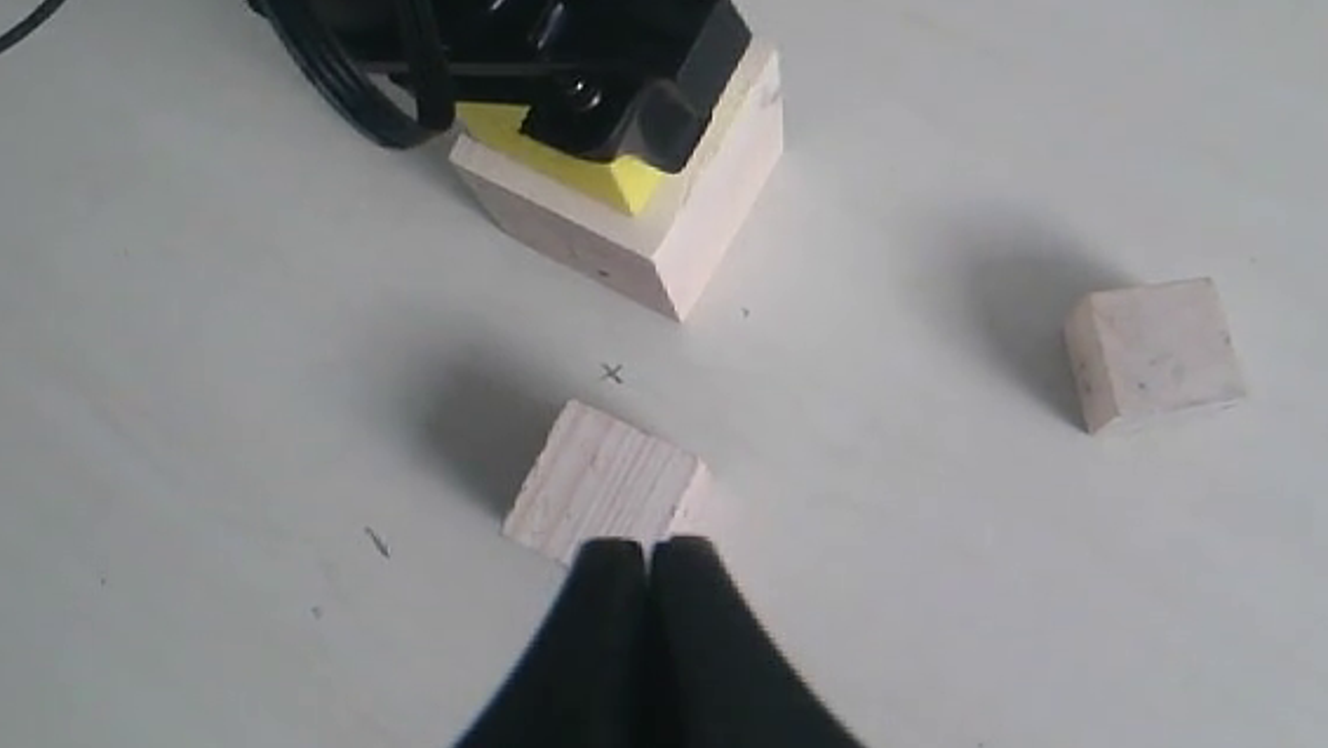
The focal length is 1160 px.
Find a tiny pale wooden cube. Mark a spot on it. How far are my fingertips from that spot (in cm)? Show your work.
Where the fingertips would meet: at (648, 629), depth: about 12.0 cm
Tiny pale wooden cube: at (1150, 346), depth: about 36.3 cm
Ahead = object depth - fingertip depth = 36.3 - 12.0 = 24.3 cm
Right of the fingertips: about 16.0 cm
Down from the fingertips: about -2.0 cm
Distance = sqrt(ahead^2 + right^2 + down^2) = sqrt(24.3^2 + 16.0^2 + (-2.0)^2) = 29.2 cm
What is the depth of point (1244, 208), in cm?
41.0
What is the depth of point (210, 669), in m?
0.425
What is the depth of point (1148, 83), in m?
0.428
